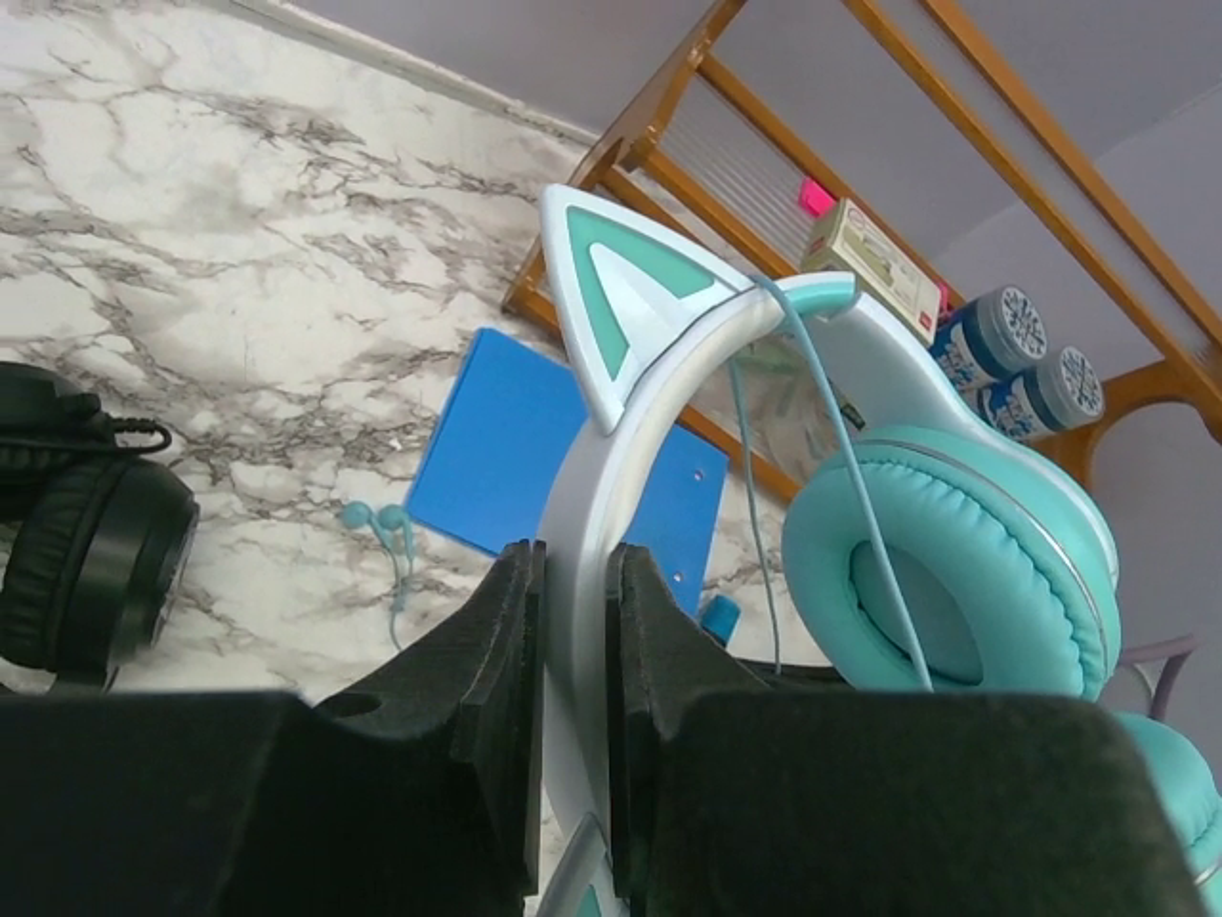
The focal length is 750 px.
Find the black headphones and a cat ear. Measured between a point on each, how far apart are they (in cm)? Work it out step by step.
Black headphones: pixel (107, 516), depth ≈ 30.4 cm
Cat ear: pixel (634, 281), depth ≈ 15.6 cm
Gap across the image ≈ 22.0 cm
Depth gap = 30.4 - 15.6 = 14.8 cm
Straight-line distance = √(gap across the image² + depth gap²) = √(22.0² + 14.8²) = 26.5 cm
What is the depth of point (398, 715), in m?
0.068
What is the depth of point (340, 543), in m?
0.451
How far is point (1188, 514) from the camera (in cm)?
69.3
